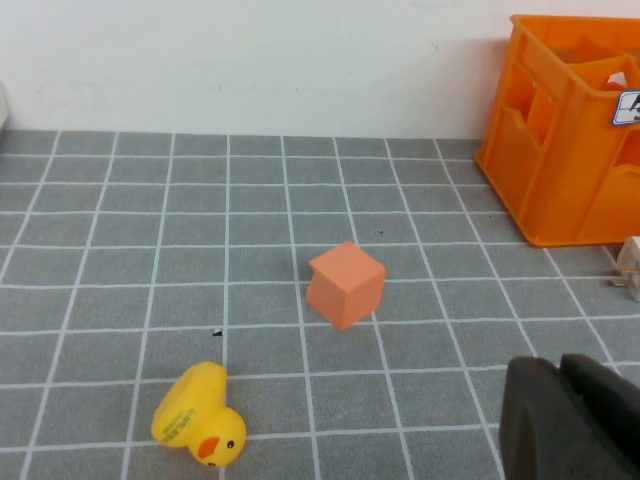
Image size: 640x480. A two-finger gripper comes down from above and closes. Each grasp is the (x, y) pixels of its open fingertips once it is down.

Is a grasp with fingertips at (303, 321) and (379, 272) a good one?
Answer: Yes

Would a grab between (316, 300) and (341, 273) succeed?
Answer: No

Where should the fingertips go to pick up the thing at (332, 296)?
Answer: [[277, 279], [386, 336]]

